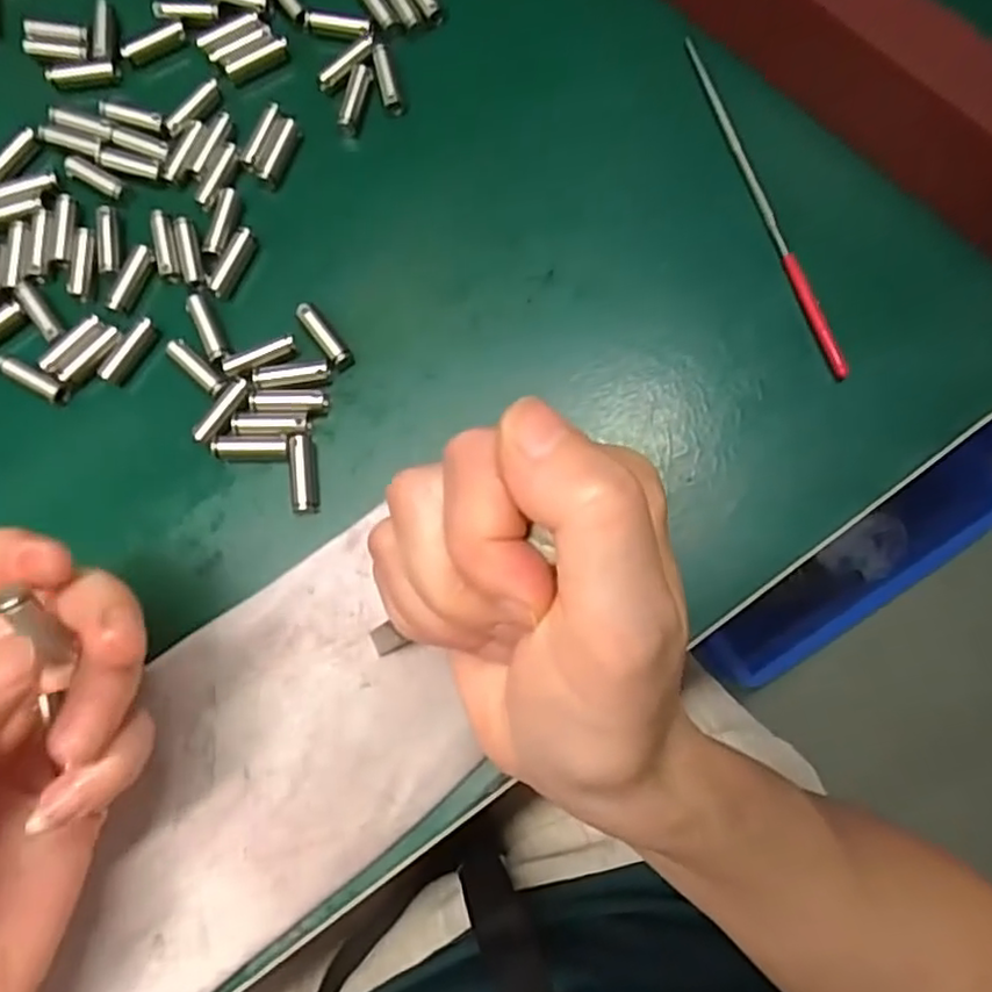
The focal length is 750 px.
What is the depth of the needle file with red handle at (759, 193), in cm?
25.5
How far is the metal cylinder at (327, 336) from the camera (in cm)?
25.0
